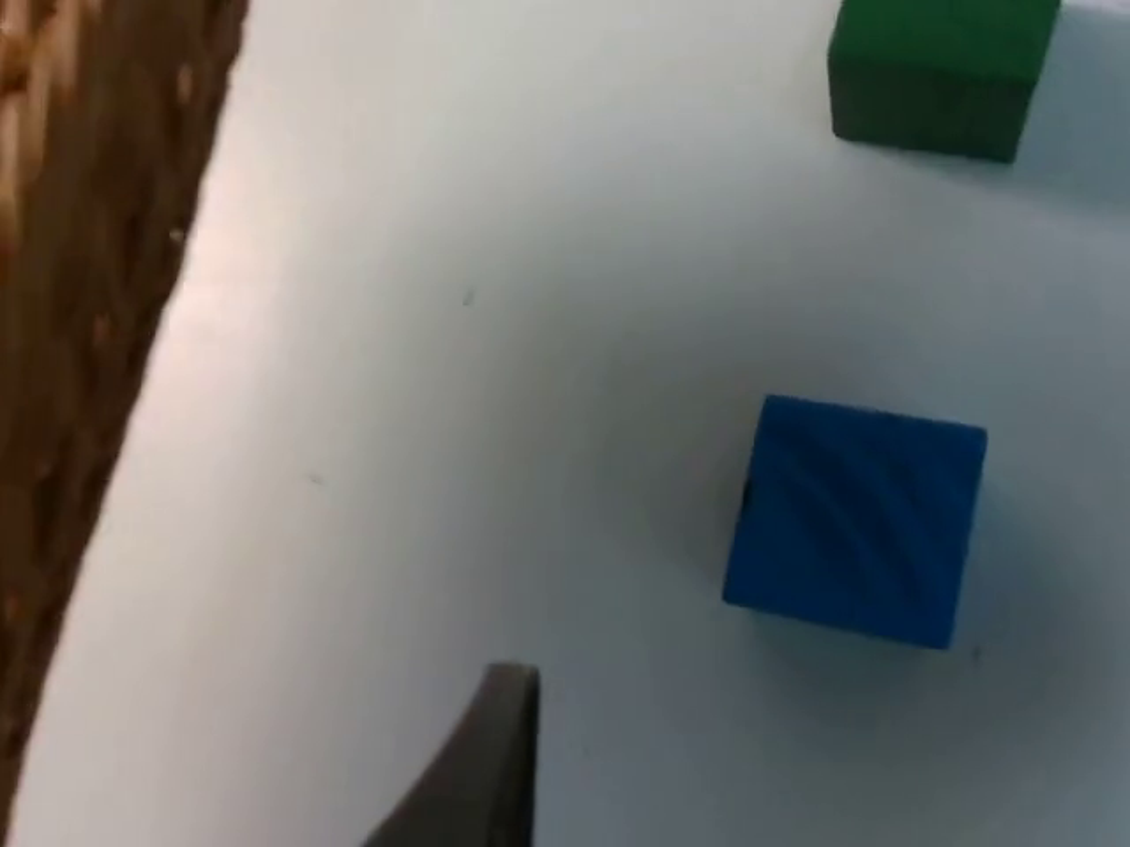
<question>What's the actual width across the blue cube located at (x=857, y=519)? Tell me briefly.</question>
<answer>About 4.8 centimetres across.</answer>
<question>What's the distance from my viewpoint to the blue cube located at (x=857, y=519)? Answer in a sentence.</question>
<answer>That's 23.7 centimetres.</answer>
<question>Depth to the green cube located at (x=945, y=69), please. Answer in a sentence.</question>
<answer>The green cube located at (x=945, y=69) sits about 25.6 centimetres away.</answer>
